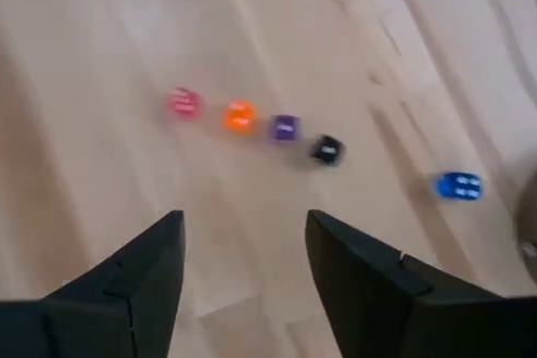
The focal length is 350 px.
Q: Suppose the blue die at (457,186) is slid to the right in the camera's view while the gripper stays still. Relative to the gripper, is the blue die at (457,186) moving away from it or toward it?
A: away from it
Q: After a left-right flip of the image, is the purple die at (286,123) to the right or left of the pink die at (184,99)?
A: left
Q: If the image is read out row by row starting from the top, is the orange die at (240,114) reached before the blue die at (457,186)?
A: yes
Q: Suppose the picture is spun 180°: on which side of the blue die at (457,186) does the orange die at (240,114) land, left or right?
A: right
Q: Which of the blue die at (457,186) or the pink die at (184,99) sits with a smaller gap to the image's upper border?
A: the pink die
